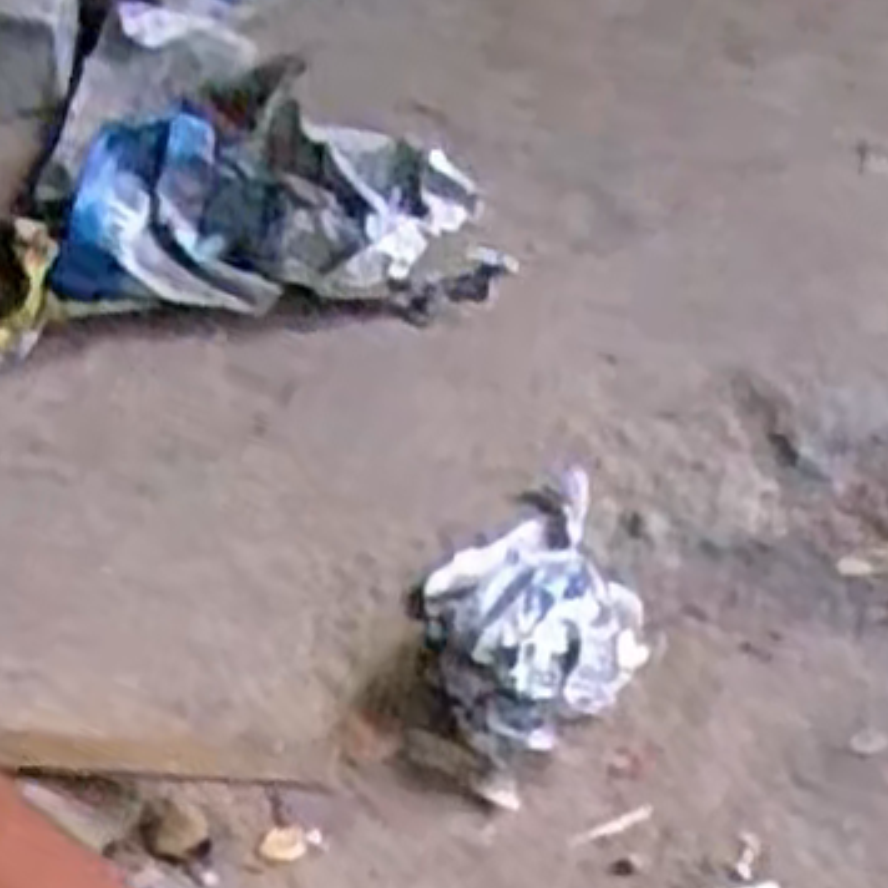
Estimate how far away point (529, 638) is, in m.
0.907
